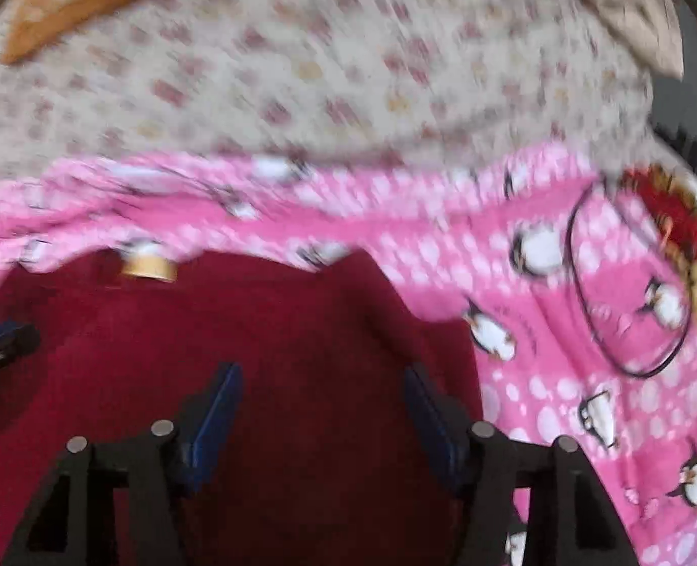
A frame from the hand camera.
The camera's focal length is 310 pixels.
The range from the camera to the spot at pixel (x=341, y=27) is 25.0 centimeters.
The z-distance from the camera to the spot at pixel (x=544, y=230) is 22.2 centimeters.
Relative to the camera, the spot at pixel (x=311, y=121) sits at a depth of 26.4 centimeters.
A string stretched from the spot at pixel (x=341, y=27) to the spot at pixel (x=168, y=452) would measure 37.3 centimeters.
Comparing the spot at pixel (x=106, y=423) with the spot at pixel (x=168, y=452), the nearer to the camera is the spot at pixel (x=168, y=452).
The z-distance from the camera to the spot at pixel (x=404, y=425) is 12.3 centimeters.
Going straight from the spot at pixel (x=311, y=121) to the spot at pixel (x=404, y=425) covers 26.2 centimeters.
